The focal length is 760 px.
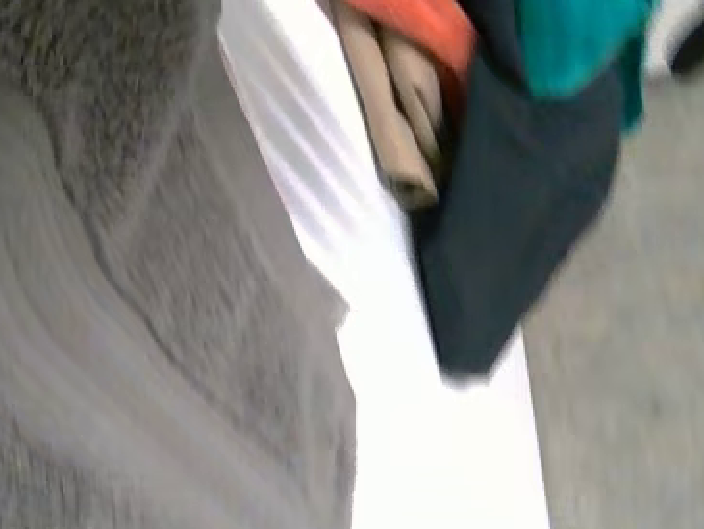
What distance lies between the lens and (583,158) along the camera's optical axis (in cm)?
46.7

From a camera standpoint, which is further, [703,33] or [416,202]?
[416,202]

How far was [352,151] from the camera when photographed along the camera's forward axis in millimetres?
406

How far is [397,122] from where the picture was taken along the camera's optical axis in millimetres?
430

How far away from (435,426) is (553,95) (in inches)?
7.77

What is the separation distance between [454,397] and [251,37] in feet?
0.833

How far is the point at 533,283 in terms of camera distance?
0.475 metres

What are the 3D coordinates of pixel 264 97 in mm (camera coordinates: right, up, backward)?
(-38, 74, -327)

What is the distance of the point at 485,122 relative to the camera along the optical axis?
1.395ft

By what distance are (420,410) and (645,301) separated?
394 mm

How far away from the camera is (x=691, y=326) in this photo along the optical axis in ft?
2.303

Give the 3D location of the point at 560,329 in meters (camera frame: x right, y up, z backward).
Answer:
(0.193, -0.059, -0.749)

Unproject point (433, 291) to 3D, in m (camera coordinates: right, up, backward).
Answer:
(0.045, -0.014, -0.441)

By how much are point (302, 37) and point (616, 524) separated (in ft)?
1.560

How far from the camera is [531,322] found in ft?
2.513

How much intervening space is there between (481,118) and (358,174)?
78 millimetres

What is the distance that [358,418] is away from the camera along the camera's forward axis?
0.336m

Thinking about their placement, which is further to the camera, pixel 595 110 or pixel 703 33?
pixel 595 110

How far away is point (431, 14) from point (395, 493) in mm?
253

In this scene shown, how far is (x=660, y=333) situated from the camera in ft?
2.326
